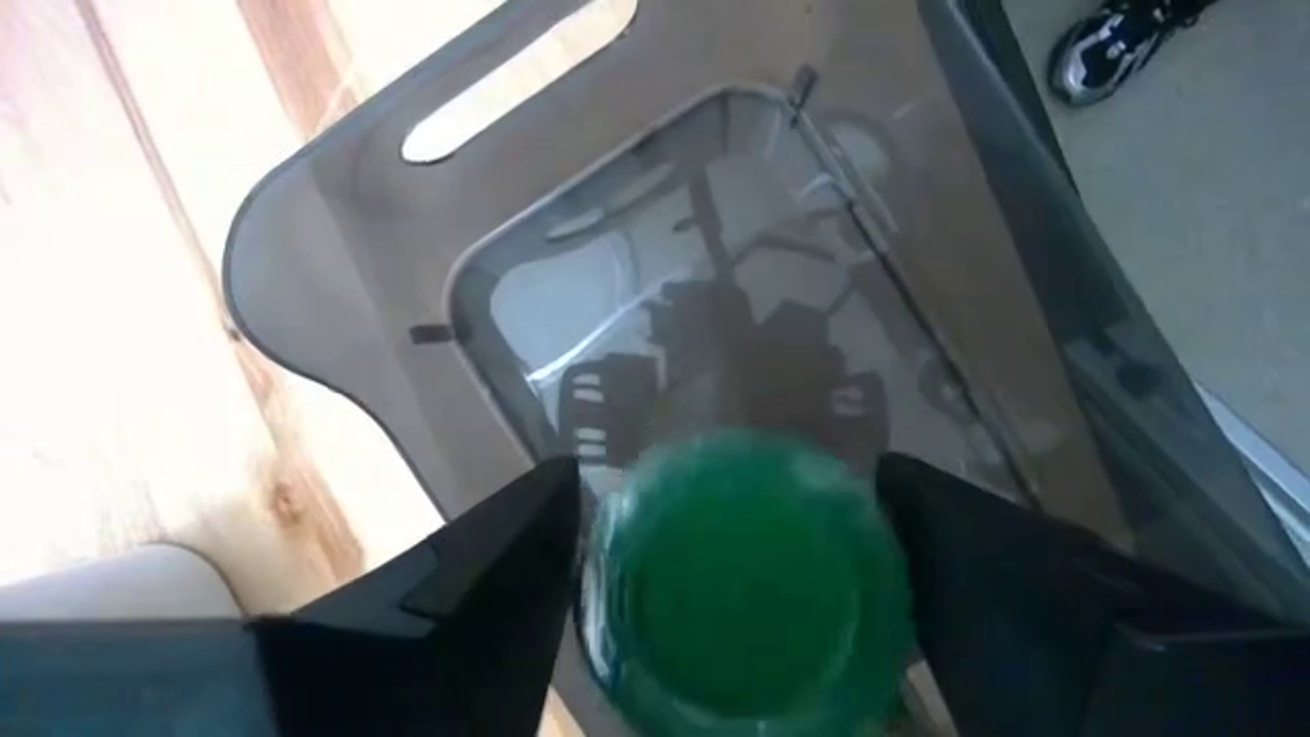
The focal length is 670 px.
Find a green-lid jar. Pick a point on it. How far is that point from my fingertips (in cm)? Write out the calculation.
Where the fingertips would meet: at (722, 492), depth: about 11.0 cm
Green-lid jar: at (748, 553), depth: about 8.3 cm
Forward = object depth - fingertip depth = 8.3 - 11.0 = -2.7 cm
Right of the fingertips: about 0.1 cm
Down from the fingertips: about 0.3 cm
Distance = sqrt(forward^2 + right^2 + down^2) = sqrt((-2.7)^2 + 0.1^2 + 0.3^2) = 2.7 cm
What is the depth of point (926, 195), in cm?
19.0
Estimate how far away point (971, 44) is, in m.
0.186
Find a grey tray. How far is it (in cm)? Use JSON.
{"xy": [338, 205], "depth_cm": 20.1}
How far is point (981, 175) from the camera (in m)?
0.189
